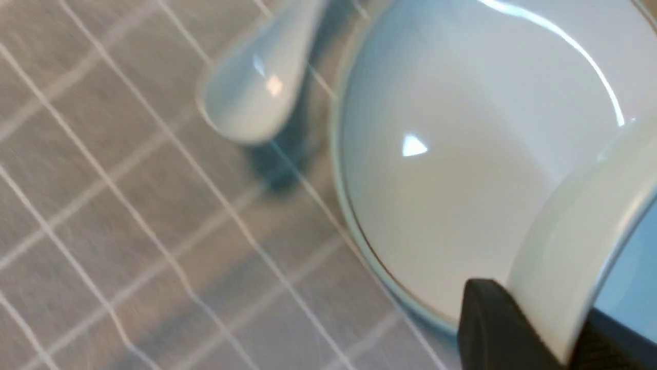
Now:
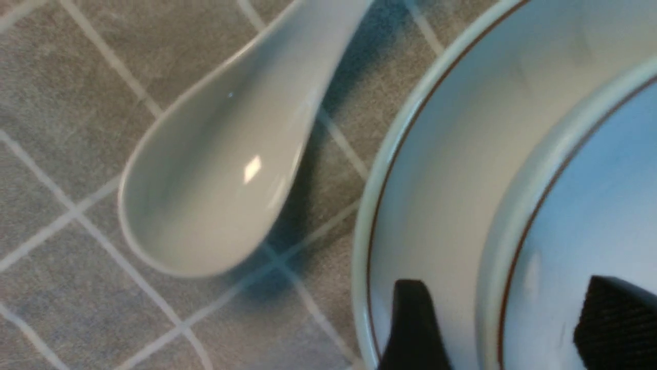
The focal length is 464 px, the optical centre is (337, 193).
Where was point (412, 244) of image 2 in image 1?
[371, 144]
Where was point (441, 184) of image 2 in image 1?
[385, 105]
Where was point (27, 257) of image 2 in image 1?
[135, 166]
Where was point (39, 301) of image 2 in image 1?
[141, 195]
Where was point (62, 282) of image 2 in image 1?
[155, 181]
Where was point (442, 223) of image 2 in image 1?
[388, 130]
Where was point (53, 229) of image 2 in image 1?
[151, 147]
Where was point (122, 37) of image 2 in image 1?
[192, 30]
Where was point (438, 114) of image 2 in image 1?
[377, 61]
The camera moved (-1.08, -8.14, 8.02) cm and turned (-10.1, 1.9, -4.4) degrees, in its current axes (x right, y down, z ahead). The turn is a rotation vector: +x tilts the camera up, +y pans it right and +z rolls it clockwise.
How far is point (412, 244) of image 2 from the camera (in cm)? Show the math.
Match in image 1: (371, 144)
Lens distortion: small
With the camera's turn undone = (371, 144) rotated by (10.1, -1.9, 4.4) degrees = (363, 61)
Disparity in y = 61 - 244 = -183 px
Pixels from centre = 61 - 193 = -132 px
Depth = (focal length * move down - pixels from centre * move ahead) / disparity = (464 * (-8.14) - (-132) * 8.02) / (-183) = (-3776.96 - (-1058.64)) / (-183) = -2718.32 / (-183) = 14.9 cm
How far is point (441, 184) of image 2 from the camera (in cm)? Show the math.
Match in image 1: (385, 105)
Lens distortion: small
With the camera's turn undone = (385, 105) rotated by (10.1, -1.9, 4.4) degrees = (382, 21)
Disparity in y = 21 - 184 = -163 px
Pixels from centre = 21 - 193 = -172 px
Depth = (focal length * move down - pixels from centre * move ahead) / disparity = (464 * (-8.14) - (-172) * 8.02) / (-163) = (-3776.96 - (-1379.44)) / (-163) = -2397.52 / (-163) = 14.7 cm
